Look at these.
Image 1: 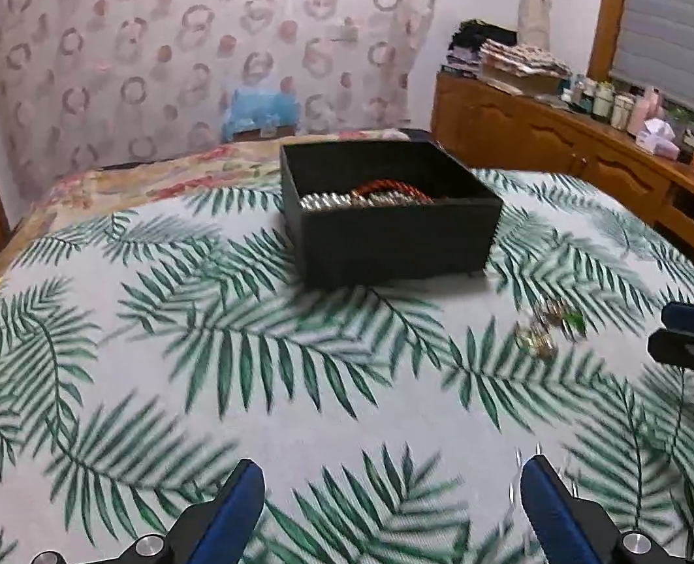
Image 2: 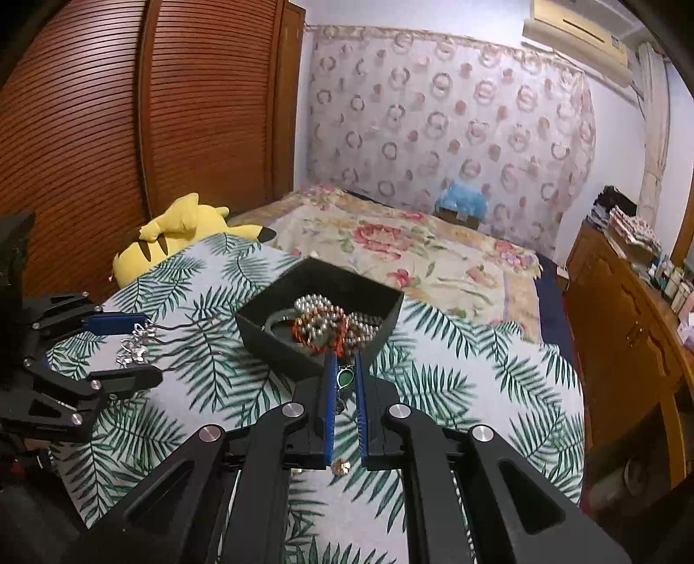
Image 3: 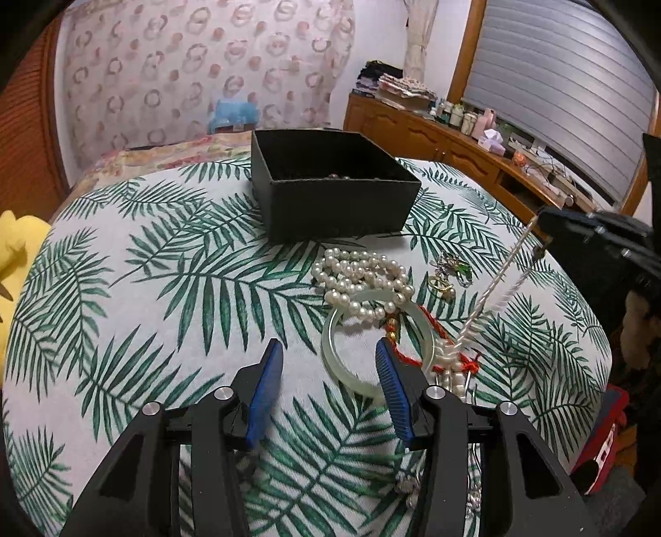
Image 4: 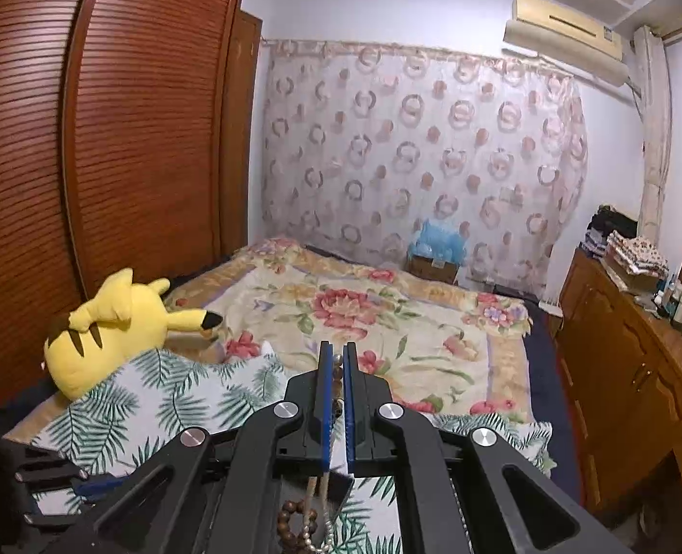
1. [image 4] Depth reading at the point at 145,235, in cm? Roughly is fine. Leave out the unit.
93
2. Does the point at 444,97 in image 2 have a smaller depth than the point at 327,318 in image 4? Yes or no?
No
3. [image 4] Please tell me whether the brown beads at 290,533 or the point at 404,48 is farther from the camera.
point at 404,48
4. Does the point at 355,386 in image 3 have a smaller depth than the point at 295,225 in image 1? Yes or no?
Yes
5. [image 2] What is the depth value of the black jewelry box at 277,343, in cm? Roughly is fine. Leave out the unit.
22
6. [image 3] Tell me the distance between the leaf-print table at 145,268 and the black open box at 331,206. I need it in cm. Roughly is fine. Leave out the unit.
15
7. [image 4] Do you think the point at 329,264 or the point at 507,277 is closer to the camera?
point at 329,264
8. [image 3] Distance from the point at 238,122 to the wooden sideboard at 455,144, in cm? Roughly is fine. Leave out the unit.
149
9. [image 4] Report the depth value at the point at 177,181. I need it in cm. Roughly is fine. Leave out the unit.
101
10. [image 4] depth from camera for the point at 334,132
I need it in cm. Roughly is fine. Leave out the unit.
189
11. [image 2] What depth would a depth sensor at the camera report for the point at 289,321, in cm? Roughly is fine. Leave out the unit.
30
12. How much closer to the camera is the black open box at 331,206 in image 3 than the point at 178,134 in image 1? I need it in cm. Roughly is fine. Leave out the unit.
168
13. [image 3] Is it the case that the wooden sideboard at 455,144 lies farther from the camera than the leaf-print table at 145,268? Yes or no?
Yes
